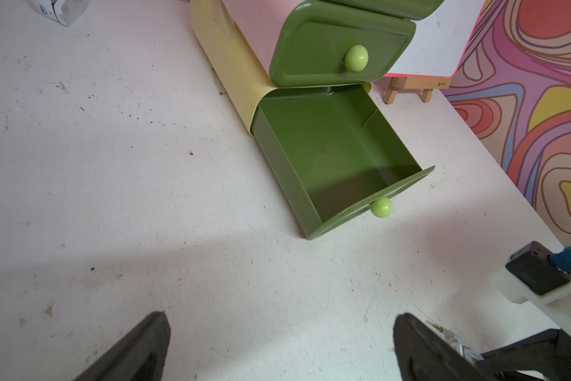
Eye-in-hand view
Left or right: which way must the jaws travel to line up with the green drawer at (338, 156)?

Right.

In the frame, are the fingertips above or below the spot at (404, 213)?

Below.

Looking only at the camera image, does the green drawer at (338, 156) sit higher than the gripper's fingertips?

Yes.

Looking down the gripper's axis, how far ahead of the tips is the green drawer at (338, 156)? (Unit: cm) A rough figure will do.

About 26 centimeters.

